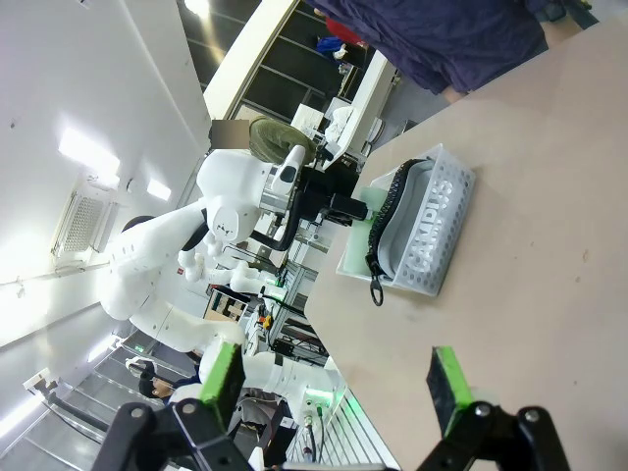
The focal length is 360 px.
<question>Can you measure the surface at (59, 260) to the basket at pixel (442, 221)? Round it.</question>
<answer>Straight line: 277 centimeters.</answer>
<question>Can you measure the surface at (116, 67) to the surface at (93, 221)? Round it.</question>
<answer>Straight line: 127 centimeters.</answer>
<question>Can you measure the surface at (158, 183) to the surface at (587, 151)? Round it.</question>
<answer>Straight line: 427 centimeters.</answer>
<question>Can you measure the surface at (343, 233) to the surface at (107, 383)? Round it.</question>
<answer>Straight line: 368 centimeters.</answer>
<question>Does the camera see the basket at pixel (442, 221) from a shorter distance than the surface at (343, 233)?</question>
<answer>yes</answer>
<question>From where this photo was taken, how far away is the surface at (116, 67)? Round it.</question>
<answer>Somewhere near 203 centimeters.</answer>
